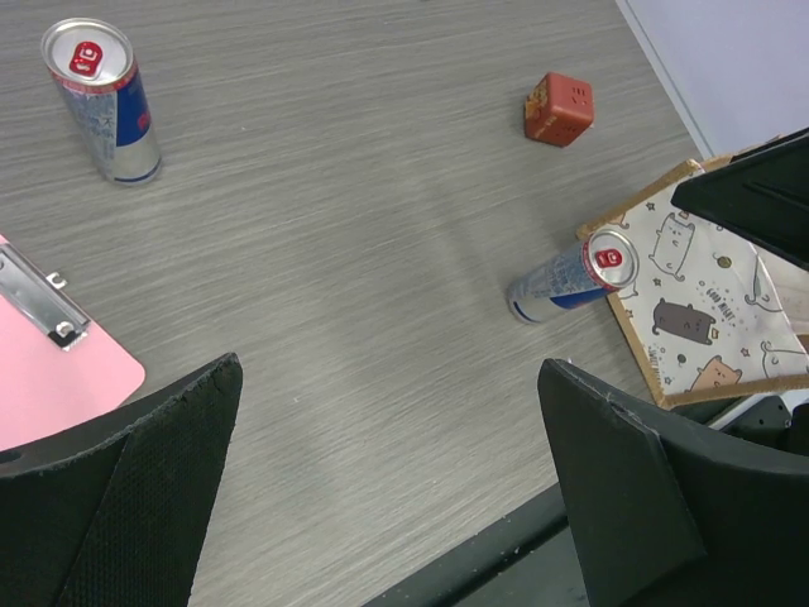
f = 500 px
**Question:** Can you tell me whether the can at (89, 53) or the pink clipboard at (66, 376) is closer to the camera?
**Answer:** the can

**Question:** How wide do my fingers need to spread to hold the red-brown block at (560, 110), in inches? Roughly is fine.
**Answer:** 3 inches

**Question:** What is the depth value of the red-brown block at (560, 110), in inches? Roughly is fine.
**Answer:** 21 inches

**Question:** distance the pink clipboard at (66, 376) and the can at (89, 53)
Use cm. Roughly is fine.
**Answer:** 23 centimetres

